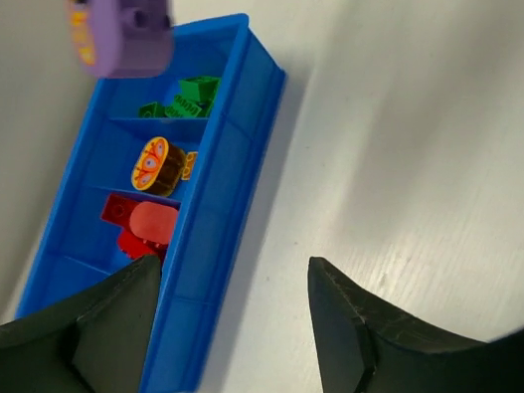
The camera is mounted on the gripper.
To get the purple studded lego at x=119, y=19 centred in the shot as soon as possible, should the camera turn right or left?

left

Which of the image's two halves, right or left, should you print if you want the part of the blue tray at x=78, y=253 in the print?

left

